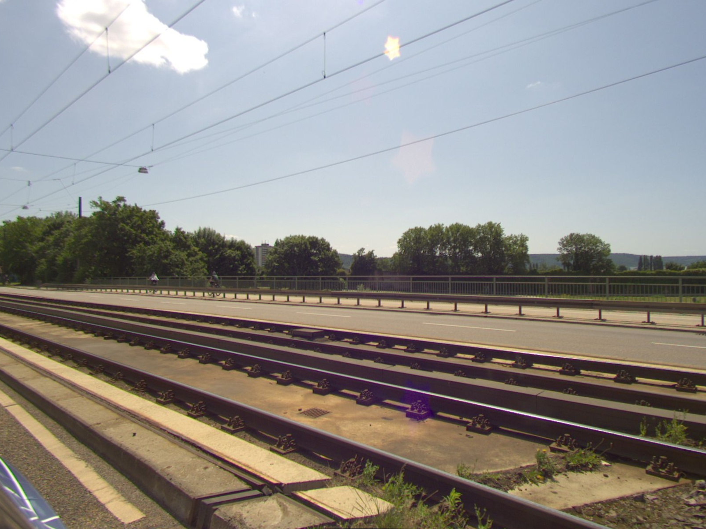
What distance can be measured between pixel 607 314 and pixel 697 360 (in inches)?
233

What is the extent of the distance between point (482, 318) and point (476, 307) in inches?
17.7

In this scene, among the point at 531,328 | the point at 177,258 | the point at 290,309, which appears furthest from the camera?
the point at 177,258

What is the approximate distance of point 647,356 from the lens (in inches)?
339

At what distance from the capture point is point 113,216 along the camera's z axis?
56344 mm

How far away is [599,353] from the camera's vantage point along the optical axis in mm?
8809

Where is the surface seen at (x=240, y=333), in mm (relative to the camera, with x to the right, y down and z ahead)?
(-2978, 1802, 11785)

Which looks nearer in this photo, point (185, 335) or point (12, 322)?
point (185, 335)

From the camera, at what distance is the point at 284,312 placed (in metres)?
21.3

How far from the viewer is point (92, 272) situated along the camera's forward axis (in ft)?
197

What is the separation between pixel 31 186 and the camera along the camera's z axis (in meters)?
26.3

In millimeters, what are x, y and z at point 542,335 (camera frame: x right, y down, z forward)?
(5307, 1921, 12163)

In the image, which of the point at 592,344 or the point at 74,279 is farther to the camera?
the point at 74,279

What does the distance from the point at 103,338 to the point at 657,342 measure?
13.4 m

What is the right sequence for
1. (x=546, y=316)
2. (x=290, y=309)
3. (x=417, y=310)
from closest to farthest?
(x=546, y=316)
(x=417, y=310)
(x=290, y=309)

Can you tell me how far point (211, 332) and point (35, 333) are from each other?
15.6 ft

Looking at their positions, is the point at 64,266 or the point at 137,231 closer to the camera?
the point at 137,231

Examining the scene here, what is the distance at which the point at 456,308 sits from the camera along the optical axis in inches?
696

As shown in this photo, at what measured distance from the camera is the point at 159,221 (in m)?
61.7

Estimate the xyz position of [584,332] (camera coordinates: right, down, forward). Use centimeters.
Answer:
(706, 200, 1323)

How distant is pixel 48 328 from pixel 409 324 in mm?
11143

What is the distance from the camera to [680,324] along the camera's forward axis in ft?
46.2

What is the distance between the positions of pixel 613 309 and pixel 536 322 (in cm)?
249
